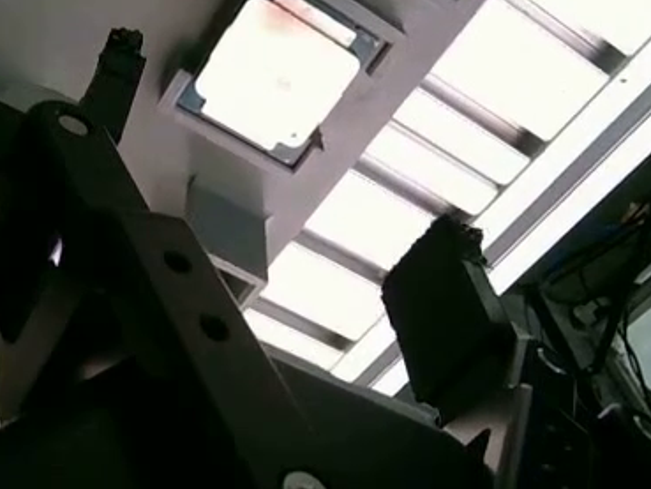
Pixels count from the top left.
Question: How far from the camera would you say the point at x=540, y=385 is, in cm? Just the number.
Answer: 11.8

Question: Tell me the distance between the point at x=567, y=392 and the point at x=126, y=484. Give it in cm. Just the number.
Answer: 7.5

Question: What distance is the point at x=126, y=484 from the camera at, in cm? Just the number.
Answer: 6.5

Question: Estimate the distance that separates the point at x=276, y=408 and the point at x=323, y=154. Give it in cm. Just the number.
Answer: 19.3

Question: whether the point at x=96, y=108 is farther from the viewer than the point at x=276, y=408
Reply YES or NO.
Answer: YES

